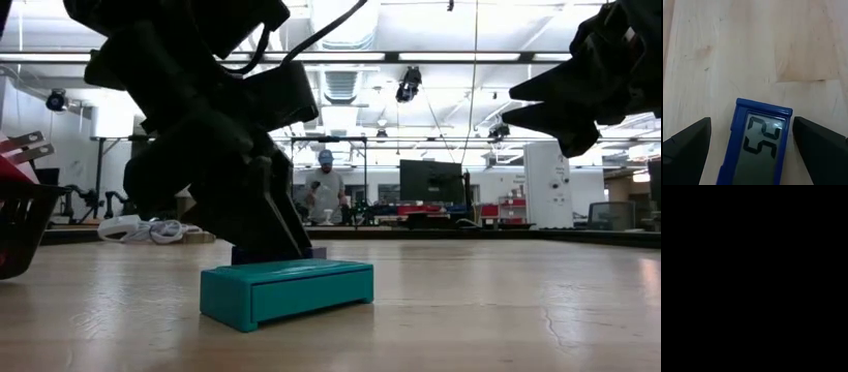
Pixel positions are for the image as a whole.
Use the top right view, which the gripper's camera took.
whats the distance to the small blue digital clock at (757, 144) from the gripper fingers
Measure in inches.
0.8 inches
